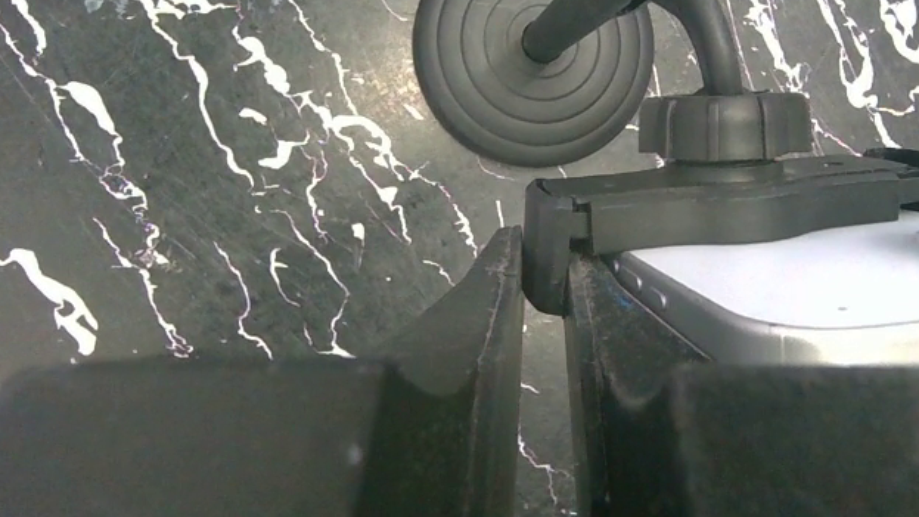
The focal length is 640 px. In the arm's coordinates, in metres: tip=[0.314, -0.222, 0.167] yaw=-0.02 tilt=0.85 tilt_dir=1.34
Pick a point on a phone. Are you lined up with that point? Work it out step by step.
Phone: pixel (916, 290)
Going straight down, the gripper lands at: (473, 189)
Error right in the picture ~ 0.031 m
Error up in the picture ~ 0.007 m (measured in the arm's xy plane; from this camera angle, the point appears below the landing spot)
Picture right, in the arm's axes = (cos(yaw), sin(yaw)) = (cos(-0.02), sin(-0.02)) = (1.000, -0.020)
Picture up, in the arm's axes = (-sin(yaw), cos(yaw)) = (0.020, 1.000)
Move = error right * picture right + error up * picture up = 0.031 * (1.000, -0.020) + 0.007 * (0.020, 1.000) = (0.031, 0.006) m
New position = tip + move = (0.314, -0.222) + (0.031, 0.006) = (0.345, -0.216) m
Distance to move = sqrt(0.031**2 + 0.006**2) = 0.032 m
Lined up (within 0.02 m)? 0.032 >= 0.02, so no
